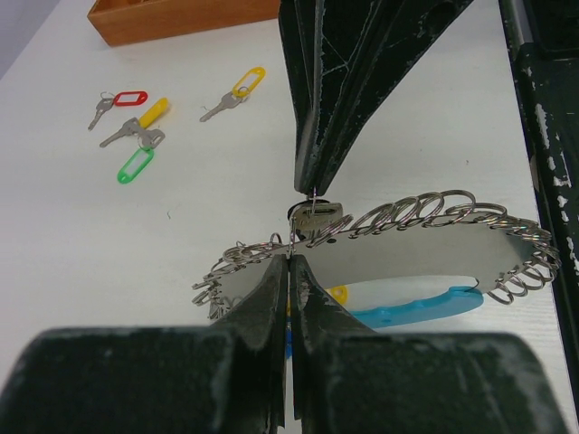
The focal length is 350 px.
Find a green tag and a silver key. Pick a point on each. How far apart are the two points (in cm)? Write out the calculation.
Green tag: pixel (141, 157), depth ≈ 37.6 cm
Silver key: pixel (230, 101), depth ≈ 38.7 cm
Offset across the image ≈ 11.3 cm
Depth offset = 38.7 - 37.6 = 1.1 cm
Straight-line distance = √(offset across the image² + depth offset²) = √(11.3² + 1.1²) = 11.4 cm
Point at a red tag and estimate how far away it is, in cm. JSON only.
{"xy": [125, 99], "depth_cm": 43.8}
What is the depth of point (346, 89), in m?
0.109
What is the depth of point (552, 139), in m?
0.274
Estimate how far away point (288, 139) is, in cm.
34.2
